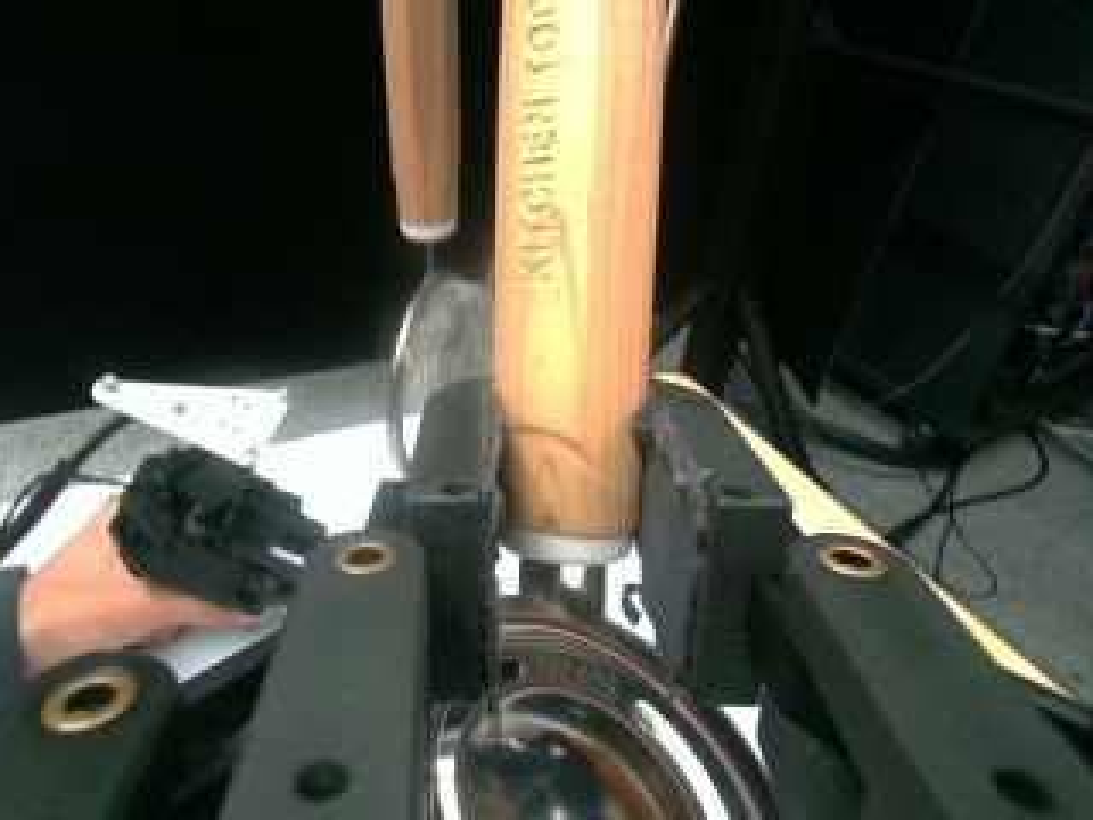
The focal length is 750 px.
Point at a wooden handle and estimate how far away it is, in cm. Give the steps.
Pixel: (578, 117)
Opposite edges: (496, 277), (649, 283)
Apparent span = sqrt((649 - 496)**2 + (283 - 277)**2) = 153 px
Physical span ~ 2.0 cm
Distance = focal length * physical span / apparent span = 750 * 2.0 / 153 = 9.8 cm
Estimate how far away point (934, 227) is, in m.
1.394
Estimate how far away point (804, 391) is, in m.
1.629
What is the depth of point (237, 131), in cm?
113.7
